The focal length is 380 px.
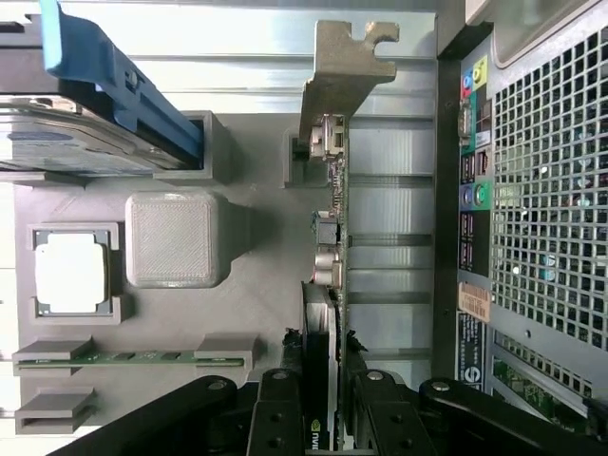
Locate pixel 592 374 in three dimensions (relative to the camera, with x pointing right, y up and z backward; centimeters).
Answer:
(10.3, -5.1, -13.2)

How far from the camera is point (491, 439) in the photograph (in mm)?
85

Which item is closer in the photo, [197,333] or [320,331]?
[320,331]

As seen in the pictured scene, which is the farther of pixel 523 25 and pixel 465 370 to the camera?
pixel 465 370

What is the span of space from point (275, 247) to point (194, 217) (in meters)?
0.14

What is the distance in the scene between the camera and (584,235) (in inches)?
5.37

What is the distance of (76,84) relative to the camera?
0.320 ft

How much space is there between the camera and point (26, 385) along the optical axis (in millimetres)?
248

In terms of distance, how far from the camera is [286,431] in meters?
0.08

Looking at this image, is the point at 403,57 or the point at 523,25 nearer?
the point at 523,25

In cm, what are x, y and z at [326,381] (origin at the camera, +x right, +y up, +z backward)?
(0.8, -5.0, -12.6)

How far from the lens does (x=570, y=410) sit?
15.2cm

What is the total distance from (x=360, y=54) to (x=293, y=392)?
0.302 feet

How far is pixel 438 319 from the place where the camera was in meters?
0.24

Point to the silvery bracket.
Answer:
[347,77]

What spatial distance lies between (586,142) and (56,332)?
1.000ft

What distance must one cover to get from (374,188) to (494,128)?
83 millimetres

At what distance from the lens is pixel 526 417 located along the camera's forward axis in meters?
0.09
